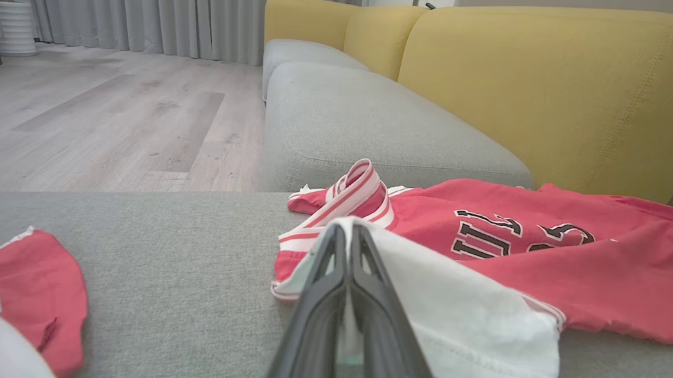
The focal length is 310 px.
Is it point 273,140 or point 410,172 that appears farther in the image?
point 273,140

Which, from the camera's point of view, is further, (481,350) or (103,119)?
(103,119)

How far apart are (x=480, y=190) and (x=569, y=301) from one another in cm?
17.4

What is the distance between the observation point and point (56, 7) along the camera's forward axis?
9.001 ft

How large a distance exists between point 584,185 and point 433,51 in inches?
31.99

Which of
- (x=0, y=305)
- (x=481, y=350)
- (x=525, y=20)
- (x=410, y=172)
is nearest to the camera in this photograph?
(x=481, y=350)

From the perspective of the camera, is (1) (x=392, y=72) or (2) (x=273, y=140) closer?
(2) (x=273, y=140)

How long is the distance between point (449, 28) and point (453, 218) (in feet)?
3.659

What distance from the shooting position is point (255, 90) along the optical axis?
2336mm

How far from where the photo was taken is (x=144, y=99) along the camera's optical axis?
1776 mm

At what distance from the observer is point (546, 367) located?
0.391 ft

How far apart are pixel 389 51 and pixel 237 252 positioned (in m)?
1.576

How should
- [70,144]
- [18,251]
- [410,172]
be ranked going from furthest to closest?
1. [70,144]
2. [410,172]
3. [18,251]

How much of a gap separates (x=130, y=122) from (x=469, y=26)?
1438 millimetres

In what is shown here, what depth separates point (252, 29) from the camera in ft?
10.344

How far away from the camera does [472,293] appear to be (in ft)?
0.400

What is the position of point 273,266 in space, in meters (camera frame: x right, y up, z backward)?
(-0.045, -0.056, -0.225)

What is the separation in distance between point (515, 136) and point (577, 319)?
0.698 meters

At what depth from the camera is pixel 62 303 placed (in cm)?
16.8

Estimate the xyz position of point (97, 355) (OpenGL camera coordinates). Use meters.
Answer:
(-0.119, -0.083, -0.150)

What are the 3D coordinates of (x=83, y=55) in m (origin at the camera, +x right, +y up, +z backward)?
(-2.031, 1.073, -2.564)

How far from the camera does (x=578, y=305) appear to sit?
0.194 m

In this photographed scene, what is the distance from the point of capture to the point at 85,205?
286 millimetres
